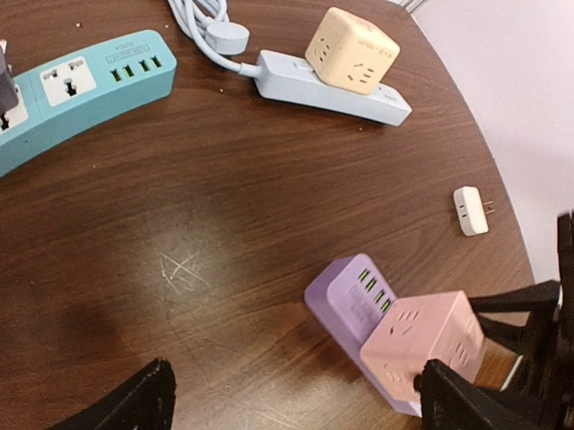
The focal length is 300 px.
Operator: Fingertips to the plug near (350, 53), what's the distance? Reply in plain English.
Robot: I'd put it at 8.9 inches.
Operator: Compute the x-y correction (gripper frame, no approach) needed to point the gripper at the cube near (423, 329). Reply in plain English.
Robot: It's 3.1 inches to the right and 1.6 inches down.
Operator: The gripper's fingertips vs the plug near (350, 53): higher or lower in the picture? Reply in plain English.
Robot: In the picture, the gripper's fingertips appear lower than the plug near (350, 53).
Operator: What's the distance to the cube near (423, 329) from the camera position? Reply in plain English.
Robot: It's roughly 6.6 inches from the lens.
